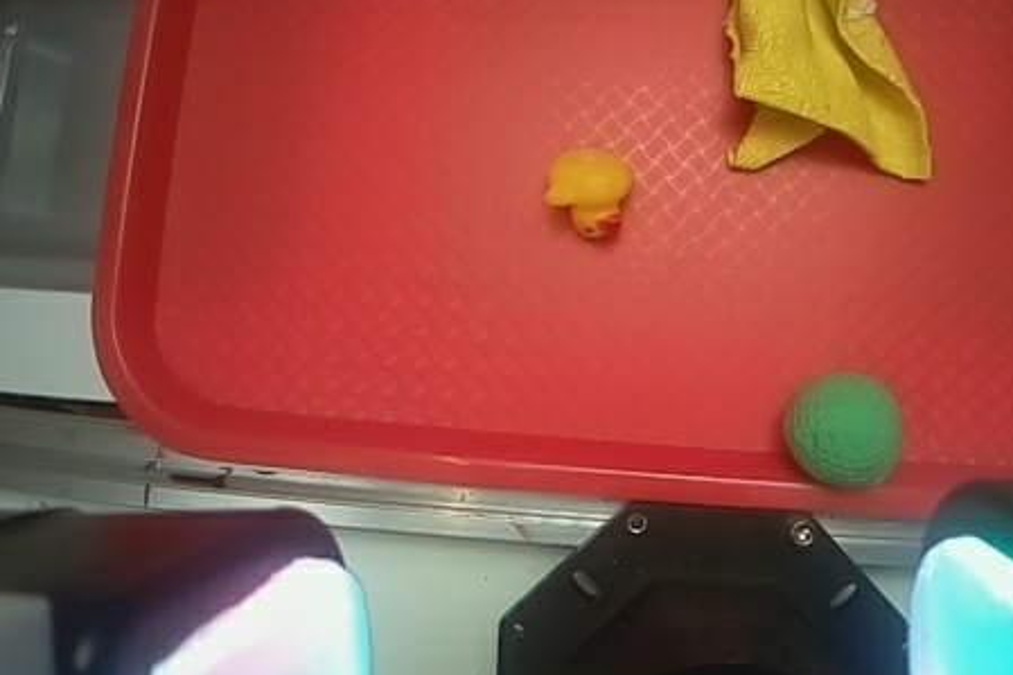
Comparing the yellow duck with the pale green dimpled ball, which is smaller in real life?
=> The yellow duck
Seen from the wrist camera, is moving the pale green dimpled ball toward the yellow duck a move to the right or to the left?
=> Left
Toward which side of the image, left or right, must the crumpled yellow cloth at column 815, row 21 move to be horizontally centred?
=> Left
Against the red tray at column 380, row 425, is the yellow duck down or up in the picture?
=> Up
Find the red tray at column 380, row 425 in the image. Is the crumpled yellow cloth at column 815, row 21 to the right or left of it?
=> Right
In terms of the image's left and right, which way does the red tray at column 380, row 425 go to reach the grey sink at column 16, row 84?
=> Left
To get to the yellow duck, what vertical direction in the photo does the grey sink at column 16, row 84 need to move in?
=> Down
On the screen, which way vertically is the pale green dimpled ball from the yellow duck? Up or down?
=> Down
